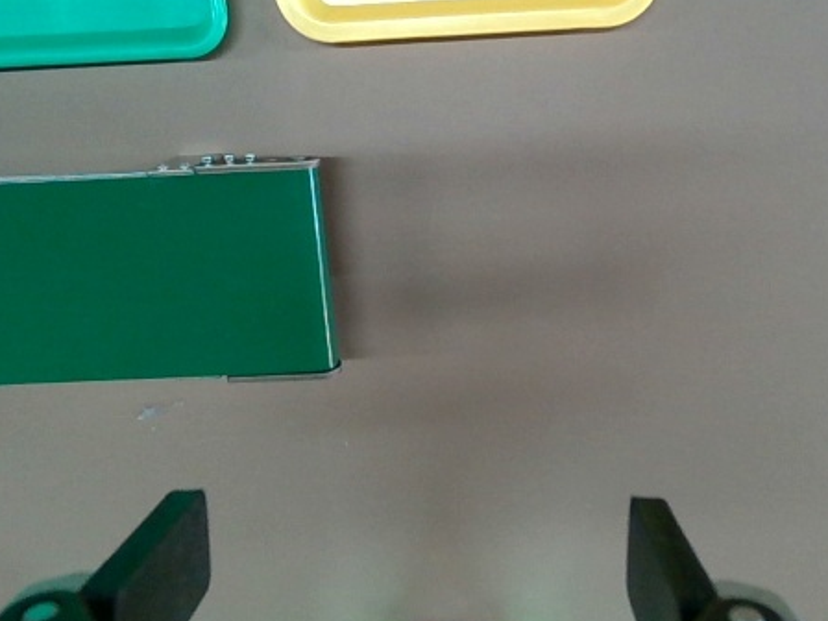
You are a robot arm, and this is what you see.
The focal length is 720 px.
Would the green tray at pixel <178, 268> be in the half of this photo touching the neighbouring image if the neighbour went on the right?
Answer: no
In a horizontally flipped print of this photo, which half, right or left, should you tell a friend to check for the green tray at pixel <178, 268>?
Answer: right
